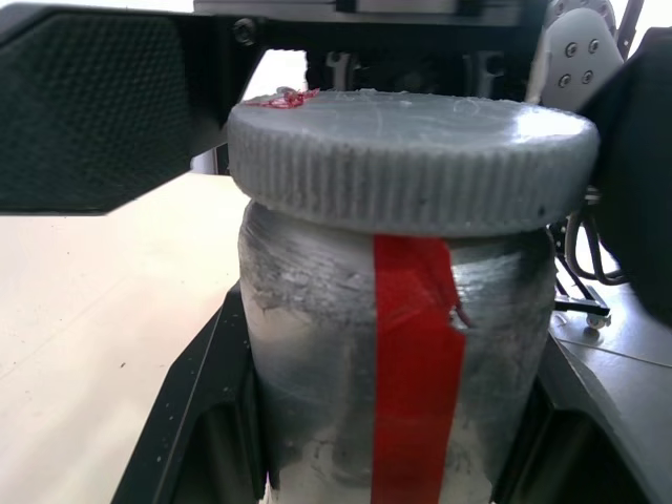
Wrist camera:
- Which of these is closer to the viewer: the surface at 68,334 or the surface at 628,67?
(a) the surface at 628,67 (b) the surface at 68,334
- (a)
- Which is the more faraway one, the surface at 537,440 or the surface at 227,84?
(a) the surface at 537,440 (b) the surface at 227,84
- (b)
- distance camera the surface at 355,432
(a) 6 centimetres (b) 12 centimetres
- (a)
